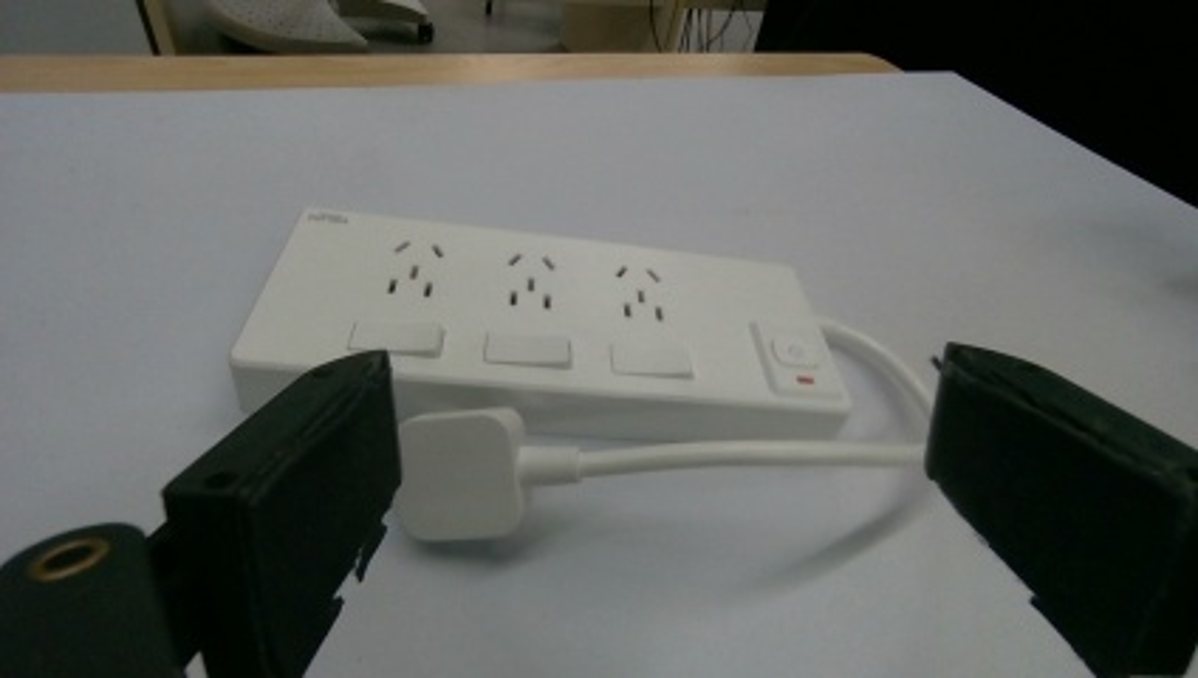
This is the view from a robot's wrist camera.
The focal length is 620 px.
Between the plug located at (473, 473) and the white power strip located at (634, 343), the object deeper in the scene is the white power strip.
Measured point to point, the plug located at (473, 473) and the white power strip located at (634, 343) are 8.2 cm apart.
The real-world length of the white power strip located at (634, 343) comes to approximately 20.9 cm.
